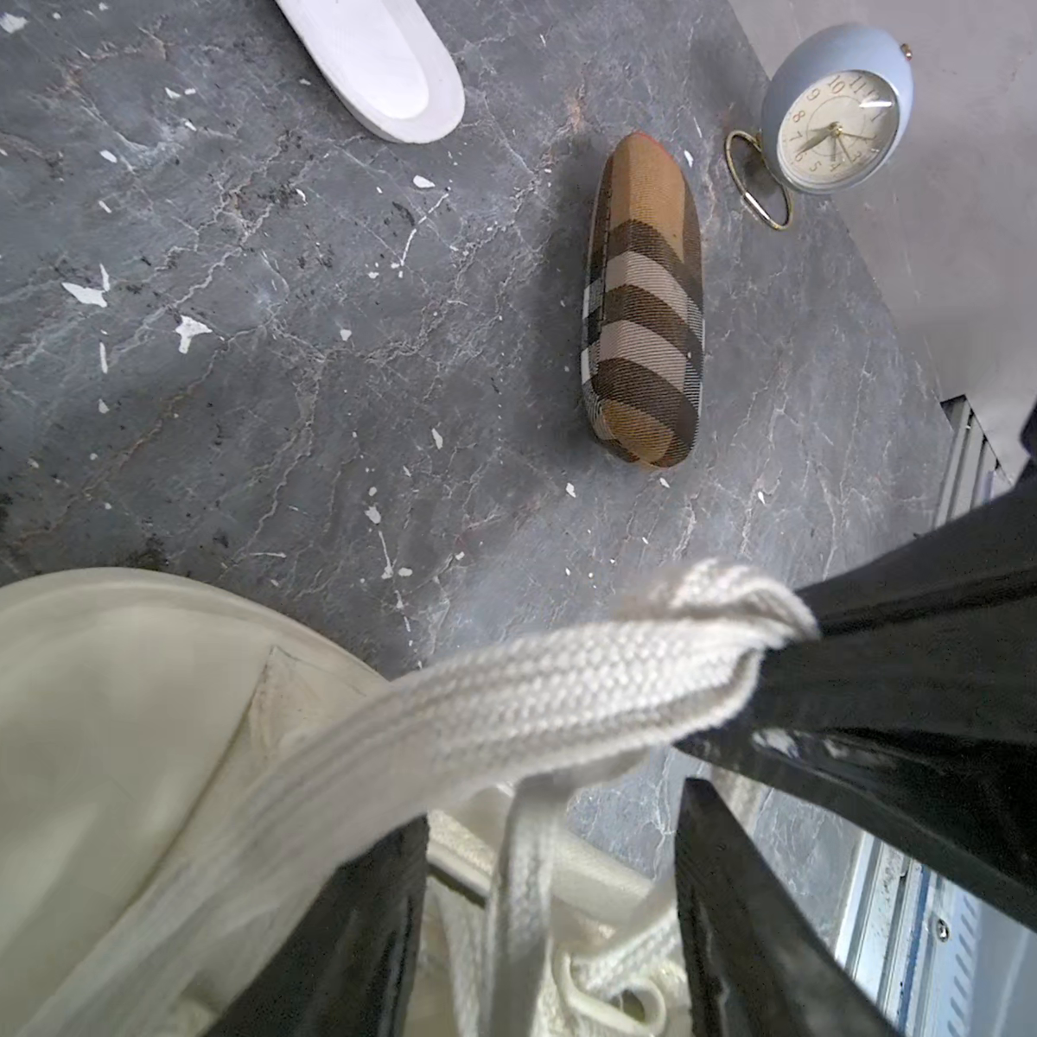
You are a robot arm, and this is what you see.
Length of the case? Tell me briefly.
Tip to tip, the case measures about 15.3 cm.
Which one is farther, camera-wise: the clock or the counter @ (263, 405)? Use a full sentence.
Comparing the counter and the clock, the more distant object is the clock.
